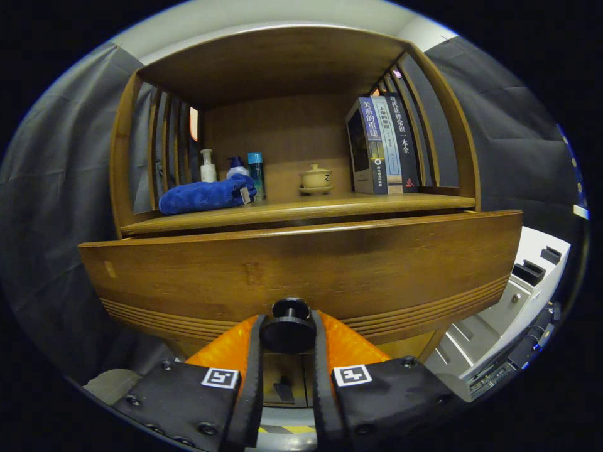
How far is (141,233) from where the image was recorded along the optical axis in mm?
230

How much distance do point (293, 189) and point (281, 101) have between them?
406 millimetres

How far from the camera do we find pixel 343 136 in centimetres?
66.2

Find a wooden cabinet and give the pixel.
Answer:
(296,270)

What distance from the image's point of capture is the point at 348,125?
1.887 feet

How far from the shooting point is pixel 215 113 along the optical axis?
24.64 inches

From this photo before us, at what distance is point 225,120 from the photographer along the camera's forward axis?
0.638 meters

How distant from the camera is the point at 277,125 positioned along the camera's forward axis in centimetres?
65.2

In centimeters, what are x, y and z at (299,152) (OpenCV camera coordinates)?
(-0.3, -30.1, 67.6)

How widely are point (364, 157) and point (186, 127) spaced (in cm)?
58.7

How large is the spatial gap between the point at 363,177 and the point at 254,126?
1.489 feet

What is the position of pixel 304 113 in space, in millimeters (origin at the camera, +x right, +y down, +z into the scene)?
(20, -480, 640)

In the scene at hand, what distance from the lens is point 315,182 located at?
0.600 metres

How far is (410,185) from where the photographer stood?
0.447 metres

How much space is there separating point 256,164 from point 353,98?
1.621 ft

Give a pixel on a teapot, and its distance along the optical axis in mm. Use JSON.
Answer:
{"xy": [316, 177], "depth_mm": 597}
